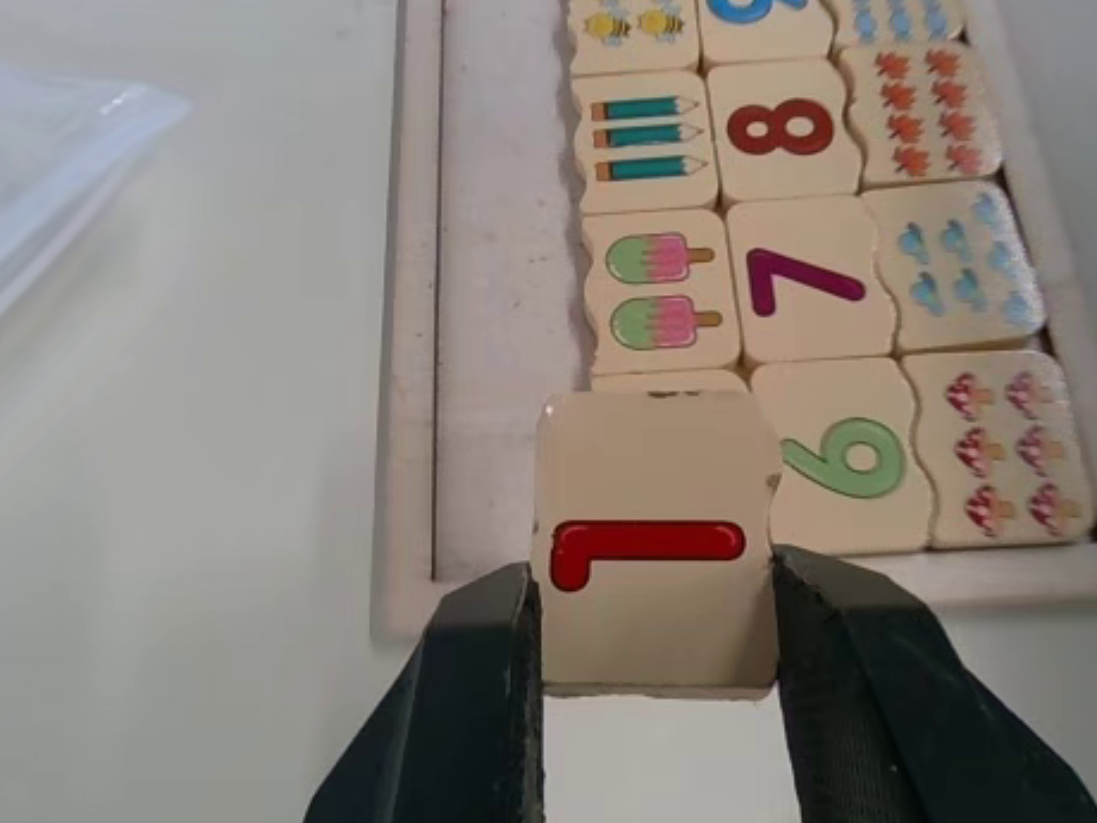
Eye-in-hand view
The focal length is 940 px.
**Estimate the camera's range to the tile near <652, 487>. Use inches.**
~4.0in

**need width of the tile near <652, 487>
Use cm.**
~2.4cm

